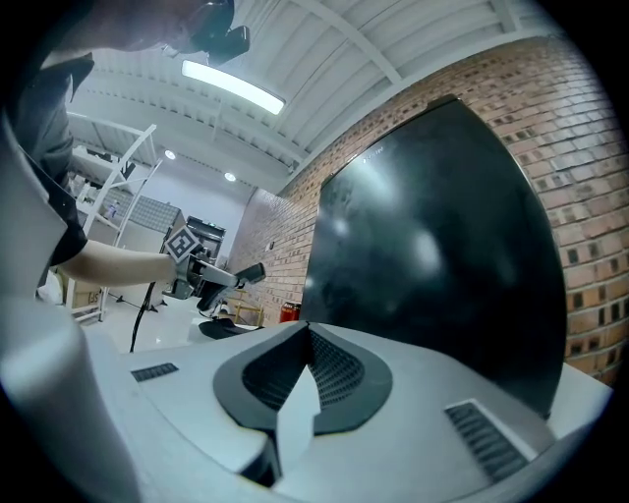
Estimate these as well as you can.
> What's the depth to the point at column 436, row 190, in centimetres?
It's 14.4 cm away.
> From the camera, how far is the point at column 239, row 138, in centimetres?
Maybe 185.3 cm.
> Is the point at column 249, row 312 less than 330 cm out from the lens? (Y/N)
Y
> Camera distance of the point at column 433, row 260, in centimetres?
Close to 13.1 cm.
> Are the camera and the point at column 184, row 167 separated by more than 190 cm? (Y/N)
Y
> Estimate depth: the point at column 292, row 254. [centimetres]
Depth: 129.2 cm.
